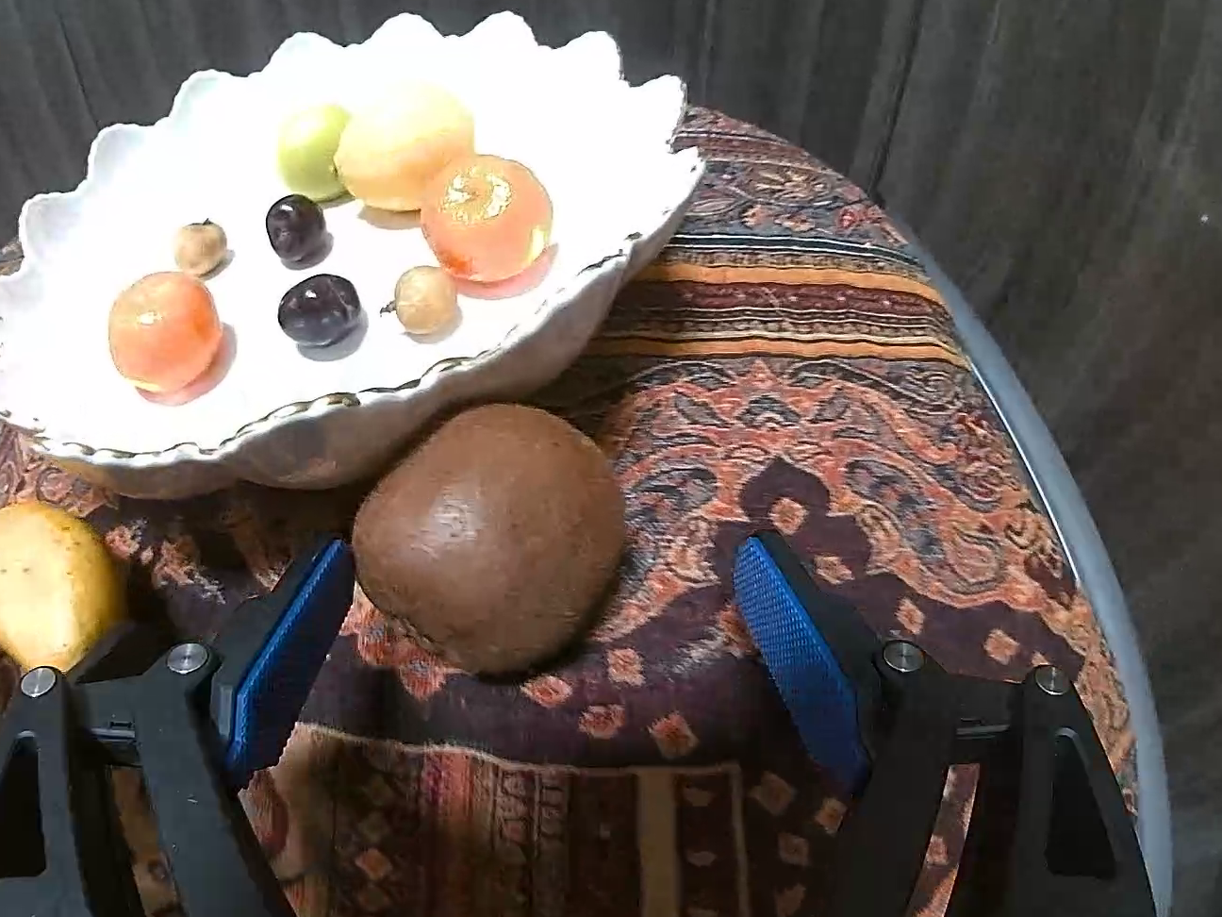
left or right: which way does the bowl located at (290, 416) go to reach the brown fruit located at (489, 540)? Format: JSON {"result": "right"}
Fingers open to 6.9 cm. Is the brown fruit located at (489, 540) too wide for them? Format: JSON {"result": false}
